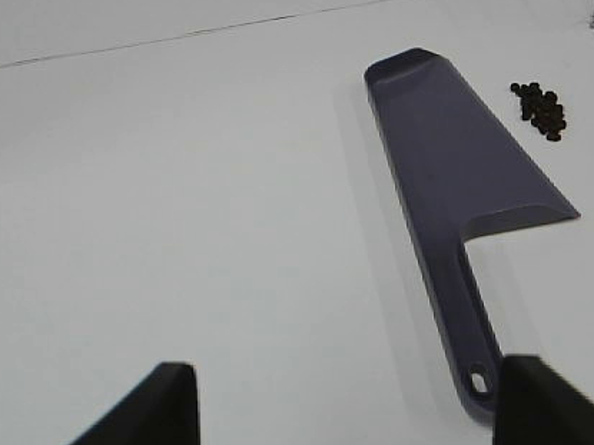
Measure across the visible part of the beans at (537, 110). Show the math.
Actual span ≈ 3.2 cm
Edges: (521, 117), (558, 103)
Span in pixels = √((558 − 521)² + (117 − 103)²) = 40 px
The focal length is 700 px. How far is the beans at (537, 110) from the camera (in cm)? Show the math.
Distance = focal length × actual span / span in pixels = 700 × 3.2 / 40 = 56.0 cm
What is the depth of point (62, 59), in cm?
66.4
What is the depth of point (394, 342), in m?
0.43
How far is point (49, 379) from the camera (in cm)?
43.4
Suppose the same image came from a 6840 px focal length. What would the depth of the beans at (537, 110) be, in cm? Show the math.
Distance = focal length × actual span / span in pixels = 6840 × 3.2 / 40 = 547.2 cm
